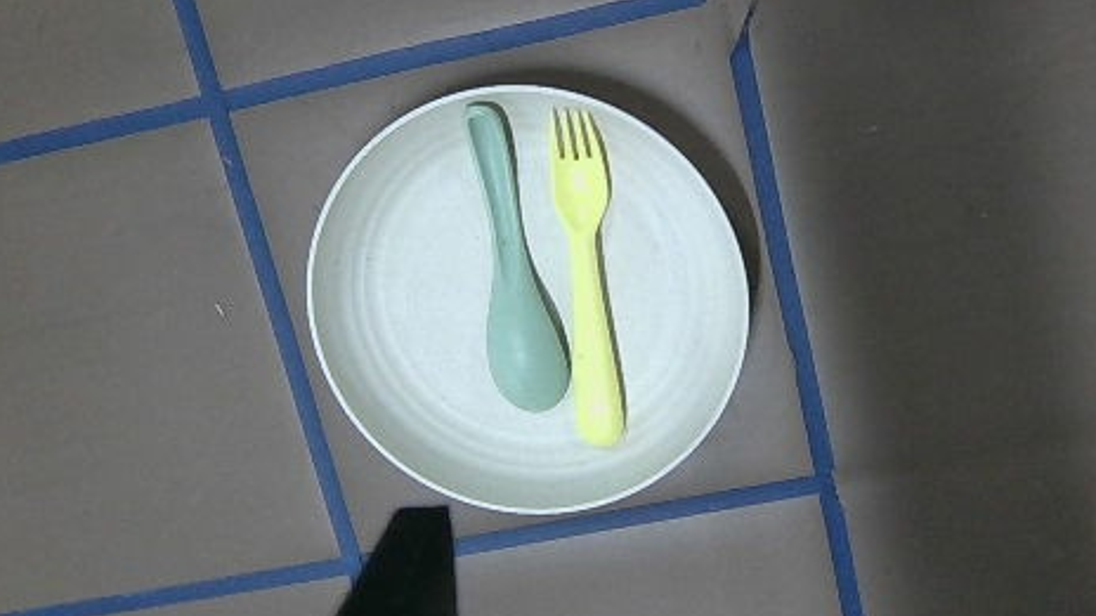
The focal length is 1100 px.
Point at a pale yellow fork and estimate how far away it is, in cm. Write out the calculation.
Position in the image: (582, 178)
Endpoints: (575, 113), (598, 445)
Apparent span = √((598 - 575)² + (445 - 113)²) = 333 px
Actual span ≈ 15.6 cm
Distance from the camera = focal length · actual span / apparent span = 1100 · 15.6 / 333 = 51.5 cm
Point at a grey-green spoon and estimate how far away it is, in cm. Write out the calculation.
Position in the image: (523, 345)
Endpoints: (465, 119), (540, 409)
Apparent span = √((540 - 465)² + (409 - 119)²) = 300 px
Actual span ≈ 14.2 cm
Distance from the camera = focal length · actual span / apparent span = 1100 · 14.2 / 300 = 52.1 cm
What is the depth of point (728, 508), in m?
0.535
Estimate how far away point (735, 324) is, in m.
0.511
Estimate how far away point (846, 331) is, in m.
0.512
